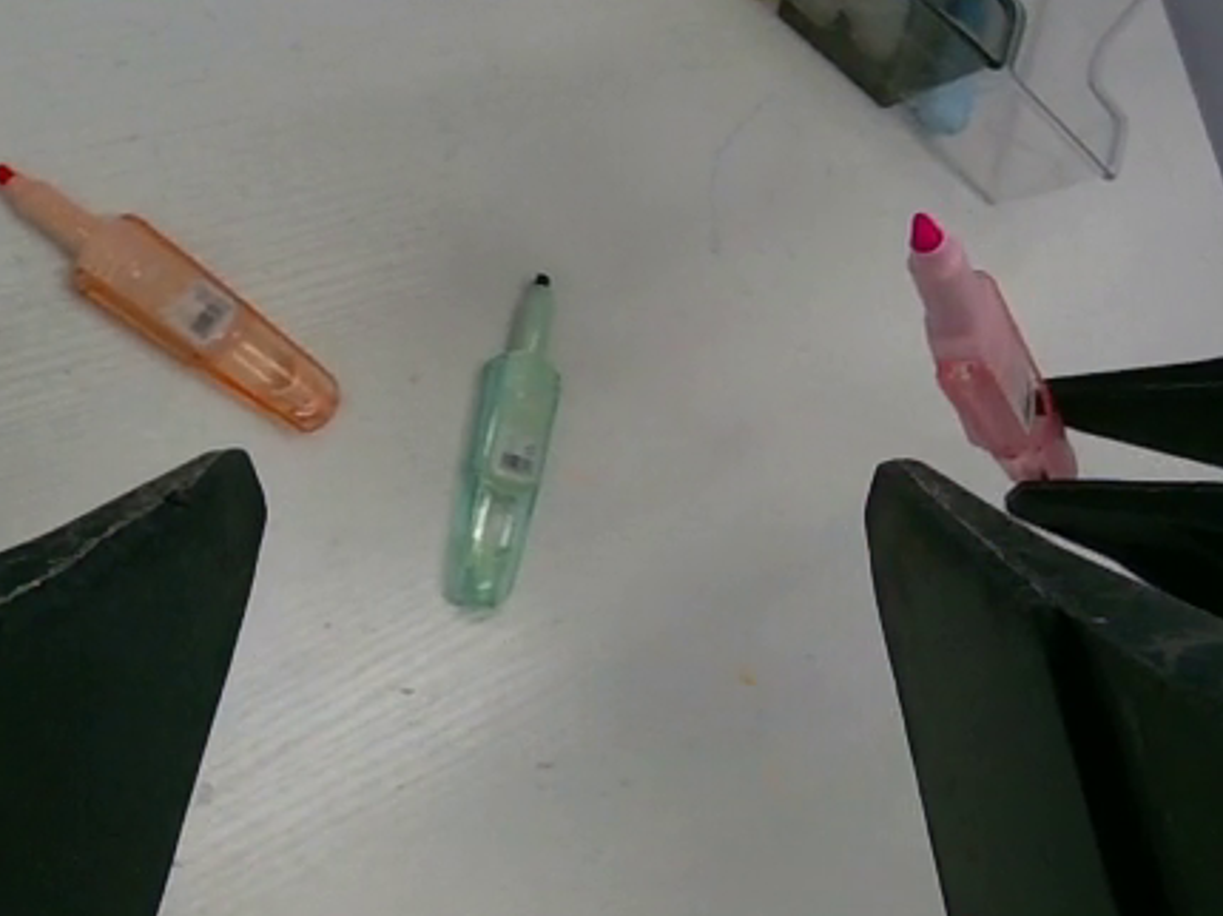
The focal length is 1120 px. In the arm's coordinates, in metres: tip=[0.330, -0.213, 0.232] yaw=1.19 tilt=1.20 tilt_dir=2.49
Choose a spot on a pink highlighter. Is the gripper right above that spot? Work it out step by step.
Pink highlighter: at (991, 379)
Spot straight below the gripper: (177, 555)
Gap right in the image: about 0.105 m
Gap up in the image: about 0.028 m
Image right, in the arm's axes = (cos(yaw), sin(yaw)) = (cos(1.19), sin(1.19)) = (0.372, 0.928)
Image up, in the arm's axes = (-sin(yaw), cos(yaw)) = (-0.928, 0.372)
Move = gap right * image right + gap up * image up = 0.105 * (0.372, 0.928) + 0.028 * (-0.928, 0.372) = (0.013, 0.108) m
New position = tip + move = (0.330, -0.213) + (0.013, 0.108) = (0.343, -0.105) m
Length of the move = sqrt(0.013^2 + 0.108^2) = 0.109 m
Lined up (within 0.02 m)? 0.109 >= 0.02, so no
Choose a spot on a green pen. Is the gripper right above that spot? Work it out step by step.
Green pen: at (510, 442)
Spot straight below the gripper: (177, 555)
Gap right in the image: about 0.099 m
Gap up in the image: about 0.040 m
Image right, in the arm's axes = (cos(yaw), sin(yaw)) = (cos(1.19), sin(1.19)) = (0.372, 0.928)
Image up, in the arm's axes = (-sin(yaw), cos(yaw)) = (-0.928, 0.372)
Move = gap right * image right + gap up * image up = 0.099 * (0.372, 0.928) + 0.040 * (-0.928, 0.372) = (0.000, 0.107) m
New position = tip + move = (0.330, -0.213) + (0.000, 0.107) = (0.330, -0.106) m
Length of the move = sqrt(0.000^2 + 0.107^2) = 0.107 m
Lined up (within 0.02 m)? 0.107 >= 0.02, so no
